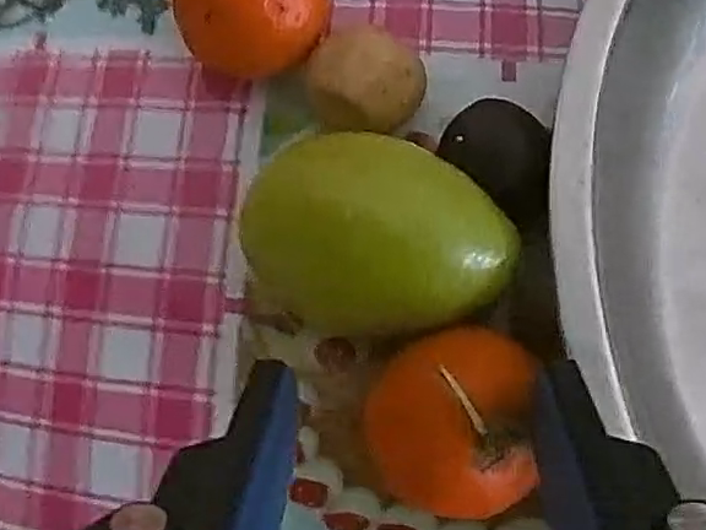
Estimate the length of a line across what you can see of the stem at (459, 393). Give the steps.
True size ~ 1.5 cm
Opposite edges: (442, 366), (488, 440)
Apparent size = sqrt((488 - 442)**2 + (440 - 366)**2) = 87 px
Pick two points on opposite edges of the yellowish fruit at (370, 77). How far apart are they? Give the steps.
True size ~ 2.6 cm
Opposite edges: (304, 72), (427, 82)
Apparent size = sqrt((427 - 304)**2 + (82 - 72)**2) = 123 px
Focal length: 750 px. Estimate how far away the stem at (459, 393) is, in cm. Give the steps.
Depth = focal length * true size / apparent size = 750 * 1.5 / 87 = 12.9 cm
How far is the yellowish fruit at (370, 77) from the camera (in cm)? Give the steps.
Depth = focal length * true size / apparent size = 750 * 2.6 / 123 = 15.9 cm
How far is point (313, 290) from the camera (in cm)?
13.6
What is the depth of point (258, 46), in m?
0.15
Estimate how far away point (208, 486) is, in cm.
8.2
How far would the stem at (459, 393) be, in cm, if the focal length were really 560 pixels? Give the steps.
Depth = focal length * true size / apparent size = 560 * 1.5 / 87 = 9.7 cm
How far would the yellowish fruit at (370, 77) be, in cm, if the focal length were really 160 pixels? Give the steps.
Depth = focal length * true size / apparent size = 160 * 2.6 / 123 = 3.4 cm
